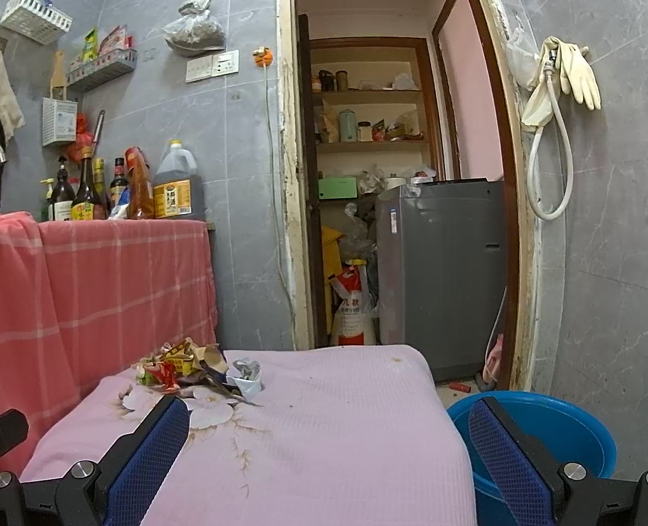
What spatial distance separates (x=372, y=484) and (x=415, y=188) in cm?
117.7

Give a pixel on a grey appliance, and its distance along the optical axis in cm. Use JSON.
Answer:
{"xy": [440, 275], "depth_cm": 127.9}

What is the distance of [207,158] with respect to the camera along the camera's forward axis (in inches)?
35.60

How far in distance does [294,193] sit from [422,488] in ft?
2.687

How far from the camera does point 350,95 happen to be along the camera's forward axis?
2110 mm

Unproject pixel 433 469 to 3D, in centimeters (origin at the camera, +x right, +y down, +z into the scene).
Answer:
(8.7, 15.9, 21.6)

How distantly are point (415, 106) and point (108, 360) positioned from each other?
235.6 centimetres

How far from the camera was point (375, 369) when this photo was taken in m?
0.408

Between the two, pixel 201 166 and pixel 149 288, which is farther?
pixel 201 166

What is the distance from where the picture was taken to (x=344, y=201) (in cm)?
198.2

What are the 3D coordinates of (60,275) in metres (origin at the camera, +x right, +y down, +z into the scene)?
(-0.343, 0.005, 0.338)

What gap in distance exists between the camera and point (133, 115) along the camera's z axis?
0.900 meters

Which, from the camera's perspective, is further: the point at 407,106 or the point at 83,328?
the point at 407,106

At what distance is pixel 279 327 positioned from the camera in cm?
94.6

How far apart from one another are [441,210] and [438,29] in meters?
1.482

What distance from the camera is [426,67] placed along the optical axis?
1.978 m

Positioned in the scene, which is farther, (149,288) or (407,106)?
(407,106)

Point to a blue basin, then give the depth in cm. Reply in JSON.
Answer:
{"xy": [563, 436], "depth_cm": 38.1}

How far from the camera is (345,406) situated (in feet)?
1.062
